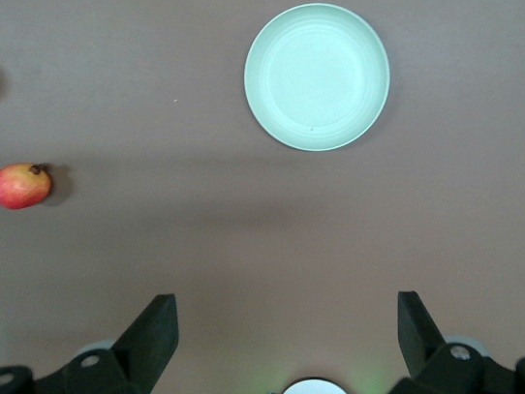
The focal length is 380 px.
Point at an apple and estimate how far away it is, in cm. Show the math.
Pixel: (25, 187)
Edge pixels: (27, 163), (27, 206)
Span in pixels = 206 - 163 = 43 px
True span ≈ 7.2 cm
Depth = focal length · true span / span in pixels = 380 · 7.2 / 43 = 63.6 cm
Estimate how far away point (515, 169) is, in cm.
61.2
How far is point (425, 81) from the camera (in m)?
0.596
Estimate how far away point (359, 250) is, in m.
0.651
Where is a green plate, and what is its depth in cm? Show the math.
Pixel: (317, 76)
Edge pixels: (317, 3), (317, 151)
Span in pixels = 151 - 3 = 148 px
True span ≈ 22.9 cm
Depth = focal length · true span / span in pixels = 380 · 22.9 / 148 = 58.8 cm
